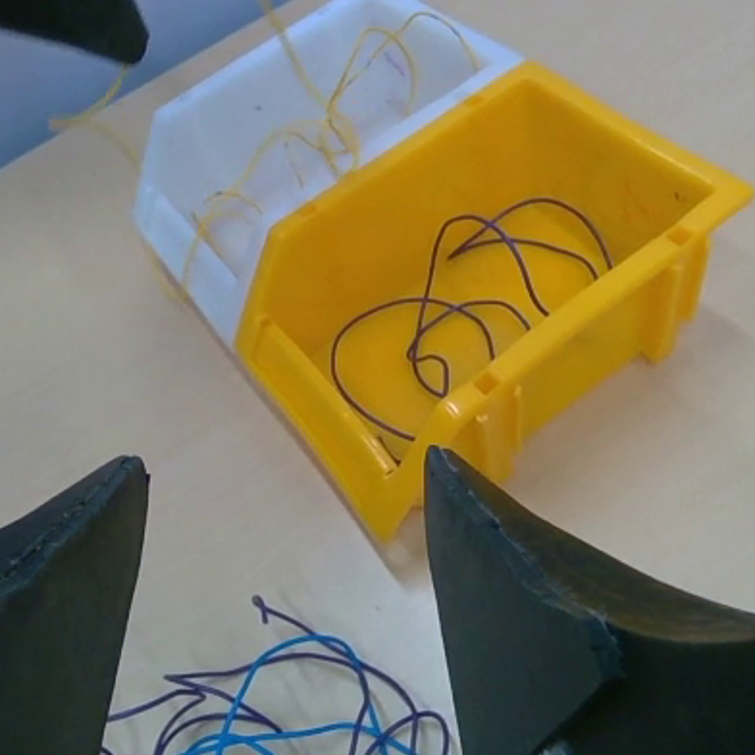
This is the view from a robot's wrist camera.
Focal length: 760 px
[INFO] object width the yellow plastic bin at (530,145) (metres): 0.129
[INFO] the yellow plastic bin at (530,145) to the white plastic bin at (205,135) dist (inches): 6.5
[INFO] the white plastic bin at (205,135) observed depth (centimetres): 39.6
